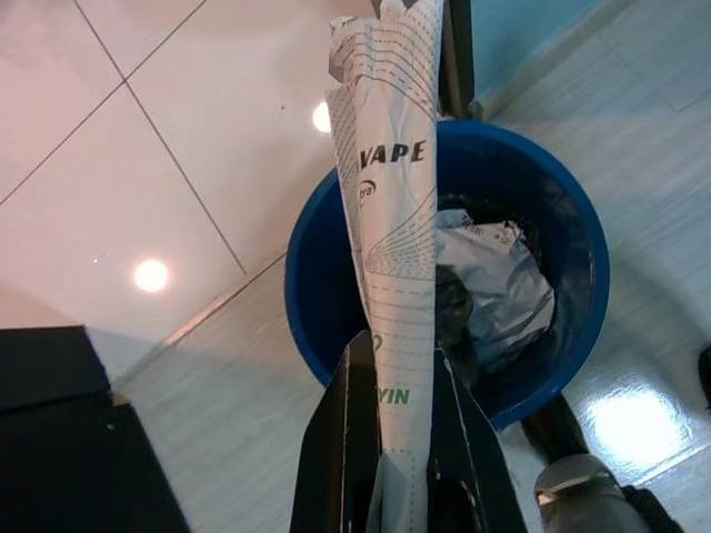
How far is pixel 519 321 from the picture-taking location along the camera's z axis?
52.9 cm

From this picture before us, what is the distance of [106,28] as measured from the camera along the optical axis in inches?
39.18

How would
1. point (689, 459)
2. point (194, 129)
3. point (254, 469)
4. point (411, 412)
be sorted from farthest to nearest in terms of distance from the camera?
point (194, 129)
point (254, 469)
point (689, 459)
point (411, 412)

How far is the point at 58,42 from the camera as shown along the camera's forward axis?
103.4cm

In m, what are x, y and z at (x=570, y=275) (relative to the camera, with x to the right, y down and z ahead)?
(0.205, 0.010, 0.440)

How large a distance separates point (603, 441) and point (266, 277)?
1.840 feet

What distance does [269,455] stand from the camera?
733 millimetres

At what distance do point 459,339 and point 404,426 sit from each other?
18.04 inches

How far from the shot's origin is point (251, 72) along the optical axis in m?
0.859

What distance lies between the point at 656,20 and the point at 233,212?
724 mm

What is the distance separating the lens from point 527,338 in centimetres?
52.5

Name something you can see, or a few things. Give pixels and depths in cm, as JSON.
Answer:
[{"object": "folded white printed paper wrapper", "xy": [393, 223], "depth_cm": 7.0}]

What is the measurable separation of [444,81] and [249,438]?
2.033 ft

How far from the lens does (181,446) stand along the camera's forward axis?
2.542ft

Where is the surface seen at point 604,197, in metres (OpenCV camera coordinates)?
(0.342, -0.096, 0.629)

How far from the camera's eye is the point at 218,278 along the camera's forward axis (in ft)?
2.657

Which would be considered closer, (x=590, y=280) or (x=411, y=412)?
(x=411, y=412)

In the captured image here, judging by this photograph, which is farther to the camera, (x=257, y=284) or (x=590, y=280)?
(x=257, y=284)
